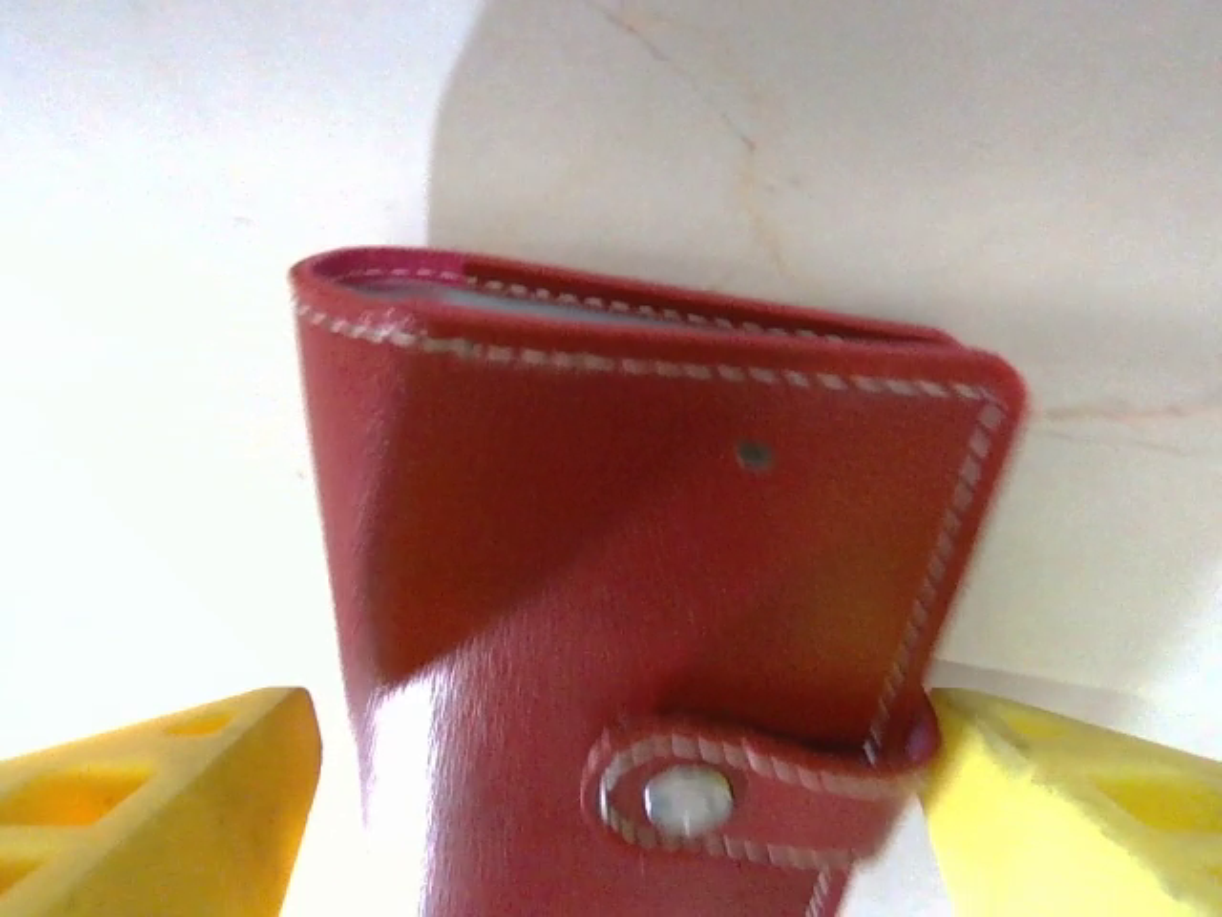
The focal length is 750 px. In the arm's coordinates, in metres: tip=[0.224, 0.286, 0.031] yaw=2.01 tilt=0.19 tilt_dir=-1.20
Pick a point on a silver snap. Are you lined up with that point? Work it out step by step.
Silver snap: pixel (690, 797)
Spot straight below the gripper: (618, 726)
Offset right in the image: about 0.011 m
Offset up in the image: about 0.002 m
Image right, in the arm's axes = (cos(yaw), sin(yaw)) = (cos(2.01), sin(2.01)) = (-0.425, 0.905)
Image up, in the arm's axes = (-sin(yaw), cos(yaw)) = (-0.905, -0.425)
Move = offset right * image right + offset up * image up = 0.011 * (-0.425, 0.905) + 0.002 * (-0.905, -0.425) = (-0.006, 0.009) m
Target = tip + move = (0.224, 0.286) + (-0.006, 0.009) = (0.218, 0.295) m
Length of the move = sqrt((-0.006)^2 + 0.009^2) = 0.011 m
Lined up (within 0.02 m)? 0.011 < 0.02, so yes
